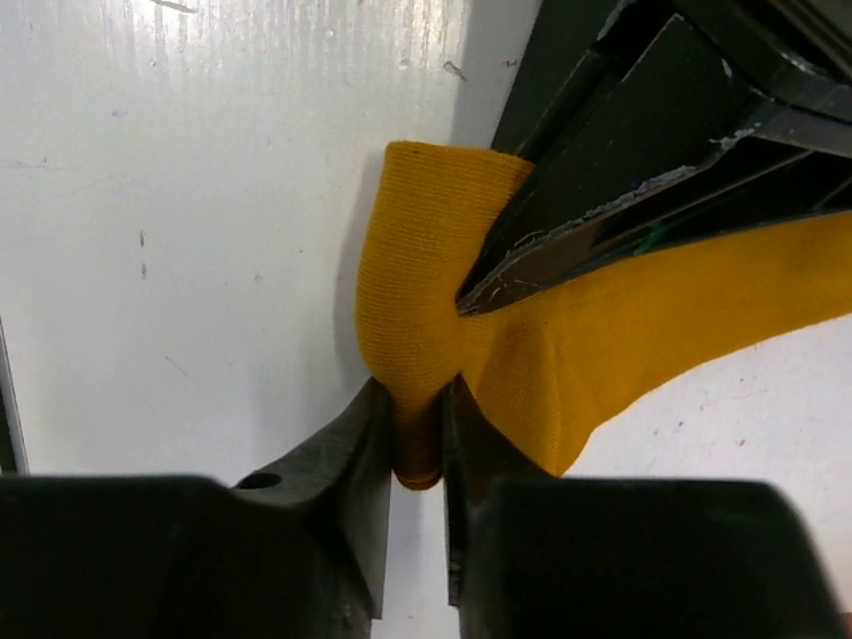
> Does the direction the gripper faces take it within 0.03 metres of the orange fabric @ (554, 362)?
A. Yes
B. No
B
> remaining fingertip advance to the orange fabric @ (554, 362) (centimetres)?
1.0 centimetres
